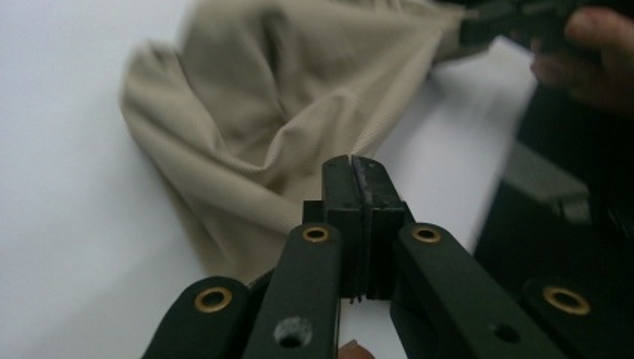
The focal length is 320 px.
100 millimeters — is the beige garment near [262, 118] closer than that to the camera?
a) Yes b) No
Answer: b
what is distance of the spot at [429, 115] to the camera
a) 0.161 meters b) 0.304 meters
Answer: b
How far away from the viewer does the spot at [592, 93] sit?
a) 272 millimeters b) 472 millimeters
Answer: a
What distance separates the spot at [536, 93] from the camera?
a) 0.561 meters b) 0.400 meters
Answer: b
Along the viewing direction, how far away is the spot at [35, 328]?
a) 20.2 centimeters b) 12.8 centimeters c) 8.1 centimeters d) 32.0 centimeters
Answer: b
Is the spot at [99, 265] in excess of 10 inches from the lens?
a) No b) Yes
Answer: a
